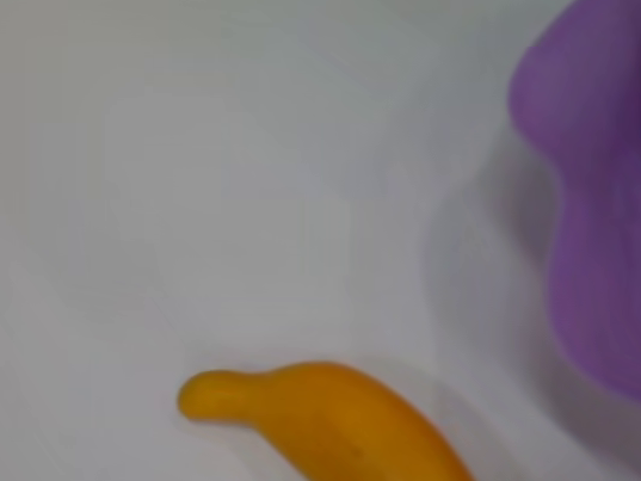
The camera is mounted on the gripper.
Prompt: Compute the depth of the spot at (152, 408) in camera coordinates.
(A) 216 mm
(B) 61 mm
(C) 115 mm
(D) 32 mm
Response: A

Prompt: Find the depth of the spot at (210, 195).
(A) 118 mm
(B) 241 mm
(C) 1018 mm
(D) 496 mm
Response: B

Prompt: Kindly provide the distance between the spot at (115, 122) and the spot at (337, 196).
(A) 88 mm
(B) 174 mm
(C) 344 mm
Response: A

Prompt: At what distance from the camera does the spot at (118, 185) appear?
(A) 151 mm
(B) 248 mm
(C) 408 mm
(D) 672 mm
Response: B

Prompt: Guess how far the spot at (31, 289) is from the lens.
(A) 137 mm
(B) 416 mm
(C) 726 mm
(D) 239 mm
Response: D

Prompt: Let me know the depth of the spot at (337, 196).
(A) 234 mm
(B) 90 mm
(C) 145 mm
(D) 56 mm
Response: A

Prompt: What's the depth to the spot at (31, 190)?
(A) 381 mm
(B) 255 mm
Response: B

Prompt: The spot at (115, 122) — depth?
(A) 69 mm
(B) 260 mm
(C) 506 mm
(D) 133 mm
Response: B

